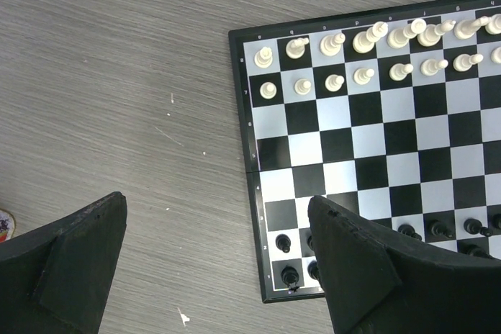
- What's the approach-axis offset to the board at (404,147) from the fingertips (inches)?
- Approx. 5.0 in
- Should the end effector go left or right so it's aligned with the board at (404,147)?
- Right
